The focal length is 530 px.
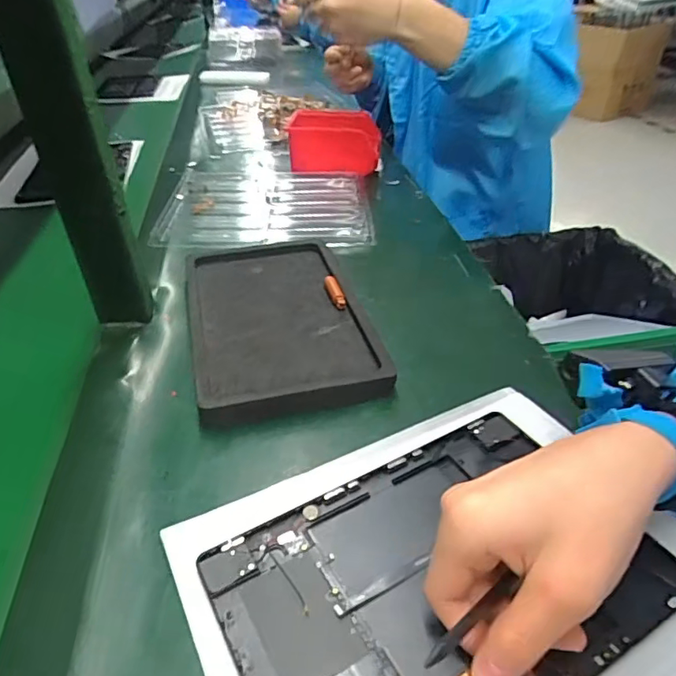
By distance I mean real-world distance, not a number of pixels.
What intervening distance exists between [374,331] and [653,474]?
0.884 feet

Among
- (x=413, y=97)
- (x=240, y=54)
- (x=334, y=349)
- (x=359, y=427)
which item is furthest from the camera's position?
(x=240, y=54)

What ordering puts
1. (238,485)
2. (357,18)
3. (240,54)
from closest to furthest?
1. (238,485)
2. (357,18)
3. (240,54)

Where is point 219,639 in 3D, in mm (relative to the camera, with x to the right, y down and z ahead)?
(-62, 157, 273)

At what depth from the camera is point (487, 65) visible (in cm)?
63.4

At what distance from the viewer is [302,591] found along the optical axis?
0.294 meters

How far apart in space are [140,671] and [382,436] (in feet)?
0.677

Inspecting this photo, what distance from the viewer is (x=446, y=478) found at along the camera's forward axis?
361 millimetres

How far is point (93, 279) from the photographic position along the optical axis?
46.1 centimetres

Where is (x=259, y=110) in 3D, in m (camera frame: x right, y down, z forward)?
(-0.152, -0.437, 1.014)

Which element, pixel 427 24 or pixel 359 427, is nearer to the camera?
pixel 359 427

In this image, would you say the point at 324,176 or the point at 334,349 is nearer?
the point at 334,349

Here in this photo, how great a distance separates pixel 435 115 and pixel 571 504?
766 millimetres

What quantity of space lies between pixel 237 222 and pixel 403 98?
0.405 metres

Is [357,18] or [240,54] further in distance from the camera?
[240,54]

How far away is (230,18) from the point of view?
212.0 centimetres

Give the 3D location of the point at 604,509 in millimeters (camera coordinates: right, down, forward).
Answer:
(120, 77, 245)

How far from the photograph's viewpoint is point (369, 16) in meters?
0.635

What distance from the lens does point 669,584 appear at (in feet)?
0.974

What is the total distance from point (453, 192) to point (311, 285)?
1.651 ft

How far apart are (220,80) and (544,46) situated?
921 millimetres

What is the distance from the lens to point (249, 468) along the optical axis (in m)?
0.368

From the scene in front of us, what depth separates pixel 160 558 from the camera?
309mm
